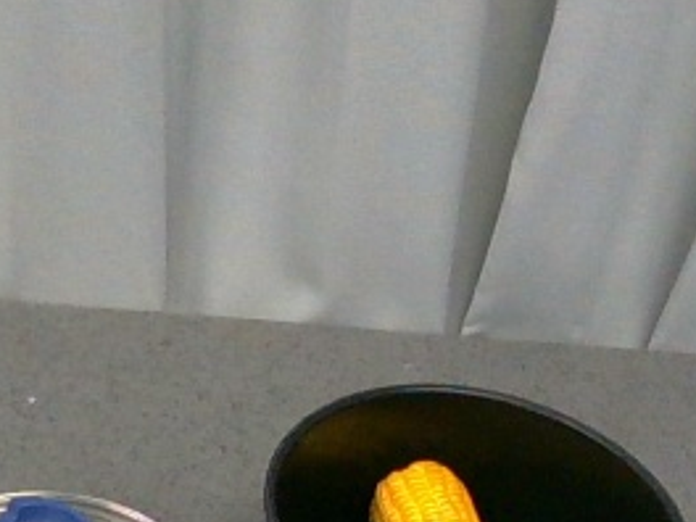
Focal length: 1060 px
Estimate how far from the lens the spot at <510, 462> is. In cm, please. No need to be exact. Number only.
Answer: 50
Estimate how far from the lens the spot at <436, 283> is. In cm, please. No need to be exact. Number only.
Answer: 70
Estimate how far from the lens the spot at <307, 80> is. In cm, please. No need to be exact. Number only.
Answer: 64
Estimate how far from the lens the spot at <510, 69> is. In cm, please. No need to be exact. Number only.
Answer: 65
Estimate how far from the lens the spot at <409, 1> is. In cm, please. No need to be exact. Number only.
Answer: 61
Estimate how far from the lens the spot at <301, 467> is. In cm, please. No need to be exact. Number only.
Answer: 46
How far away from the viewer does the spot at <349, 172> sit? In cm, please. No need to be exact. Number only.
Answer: 66
